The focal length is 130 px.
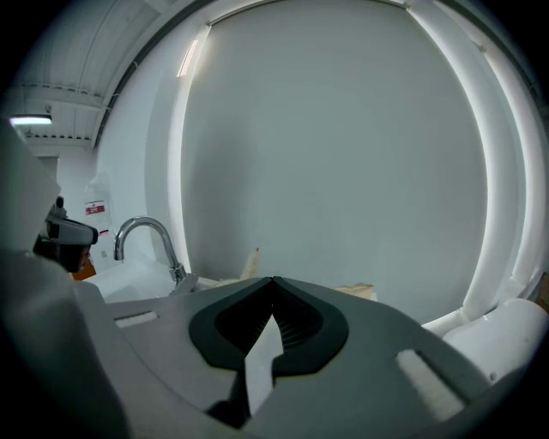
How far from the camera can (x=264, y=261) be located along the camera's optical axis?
0.45 meters

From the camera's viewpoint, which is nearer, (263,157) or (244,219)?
(263,157)

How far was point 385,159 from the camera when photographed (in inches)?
11.86

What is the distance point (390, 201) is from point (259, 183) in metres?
0.42

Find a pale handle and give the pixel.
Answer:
(250,262)

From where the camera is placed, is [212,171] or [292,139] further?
[212,171]

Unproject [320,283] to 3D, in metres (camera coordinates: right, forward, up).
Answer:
(0.154, 0.407, -0.231)

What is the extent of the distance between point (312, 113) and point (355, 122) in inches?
5.35

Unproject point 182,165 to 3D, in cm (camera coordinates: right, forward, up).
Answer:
(-43.1, 49.7, 23.9)

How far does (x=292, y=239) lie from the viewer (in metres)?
0.41

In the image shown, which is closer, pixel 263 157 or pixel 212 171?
pixel 263 157

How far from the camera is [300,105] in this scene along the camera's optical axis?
340 mm

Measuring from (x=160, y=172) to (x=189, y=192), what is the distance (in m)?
0.16

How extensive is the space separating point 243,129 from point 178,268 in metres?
0.49

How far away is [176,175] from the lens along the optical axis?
498 mm

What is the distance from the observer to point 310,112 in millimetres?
337

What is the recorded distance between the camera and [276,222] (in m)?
0.42

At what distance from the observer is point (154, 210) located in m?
0.41
